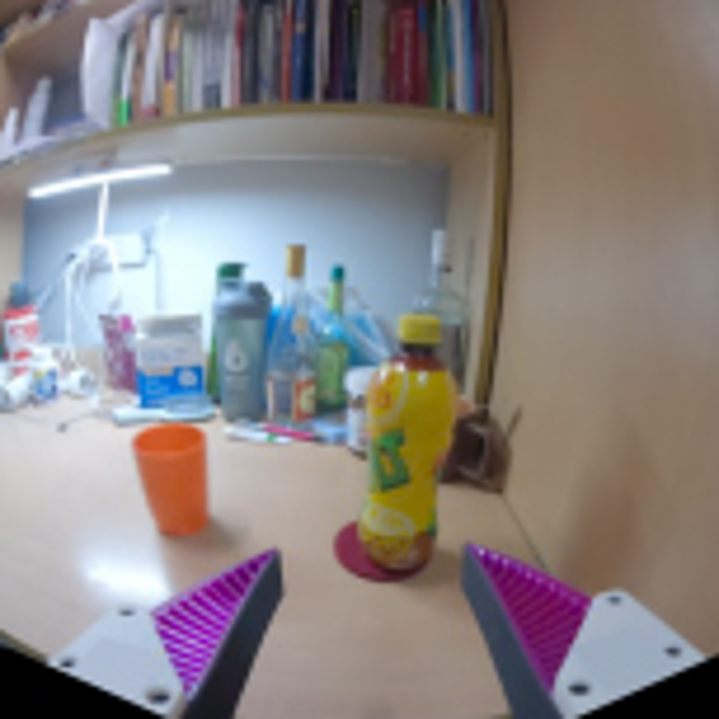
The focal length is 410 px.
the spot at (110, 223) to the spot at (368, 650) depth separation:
59.0 centimeters.
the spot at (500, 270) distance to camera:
51.0 centimeters.
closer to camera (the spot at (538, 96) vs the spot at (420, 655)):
The spot at (420, 655).
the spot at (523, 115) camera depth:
41.4 centimeters.
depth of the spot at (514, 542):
36.8 centimeters.
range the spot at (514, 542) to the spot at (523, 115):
49.9 centimeters.
